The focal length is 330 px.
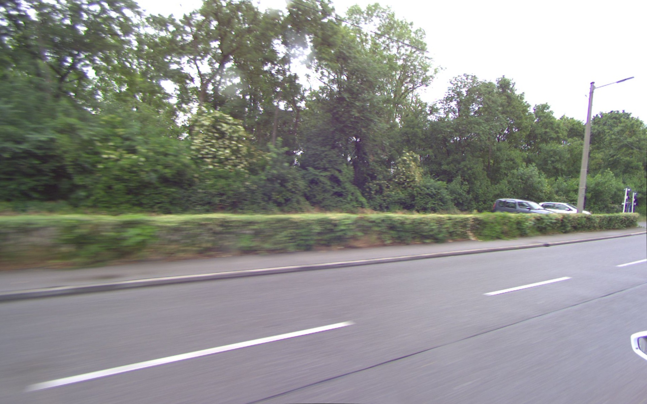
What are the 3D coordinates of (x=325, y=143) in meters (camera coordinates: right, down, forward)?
(-0.08, -4.66, 26.61)

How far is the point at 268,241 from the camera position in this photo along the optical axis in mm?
8522

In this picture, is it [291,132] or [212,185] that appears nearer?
[212,185]

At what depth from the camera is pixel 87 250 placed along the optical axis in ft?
21.7

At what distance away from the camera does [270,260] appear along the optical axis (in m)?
8.51

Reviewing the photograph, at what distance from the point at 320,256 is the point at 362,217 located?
2445 millimetres

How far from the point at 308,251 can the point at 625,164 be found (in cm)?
5648

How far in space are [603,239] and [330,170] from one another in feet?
54.2

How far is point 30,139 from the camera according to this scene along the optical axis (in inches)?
615

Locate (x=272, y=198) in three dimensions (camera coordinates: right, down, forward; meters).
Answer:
(-3.63, -0.41, 22.53)

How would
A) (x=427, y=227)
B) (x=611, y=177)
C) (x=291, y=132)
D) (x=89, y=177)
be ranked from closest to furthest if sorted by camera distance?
(x=427, y=227) < (x=89, y=177) < (x=291, y=132) < (x=611, y=177)

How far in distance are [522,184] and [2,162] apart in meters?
40.8

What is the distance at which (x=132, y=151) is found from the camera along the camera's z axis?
18.1 meters

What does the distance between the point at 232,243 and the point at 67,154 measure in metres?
13.2

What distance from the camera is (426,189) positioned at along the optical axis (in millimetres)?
30288

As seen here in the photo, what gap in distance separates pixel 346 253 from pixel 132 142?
14.7m

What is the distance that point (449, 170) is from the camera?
34996mm

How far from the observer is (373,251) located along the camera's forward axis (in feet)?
31.5

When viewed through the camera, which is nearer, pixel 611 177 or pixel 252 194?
pixel 252 194

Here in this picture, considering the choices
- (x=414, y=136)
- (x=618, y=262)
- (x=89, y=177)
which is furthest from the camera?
(x=414, y=136)

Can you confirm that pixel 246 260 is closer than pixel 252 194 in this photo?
Yes

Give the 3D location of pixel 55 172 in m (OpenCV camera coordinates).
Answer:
(-13.73, -1.56, 16.81)

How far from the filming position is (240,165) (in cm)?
2122
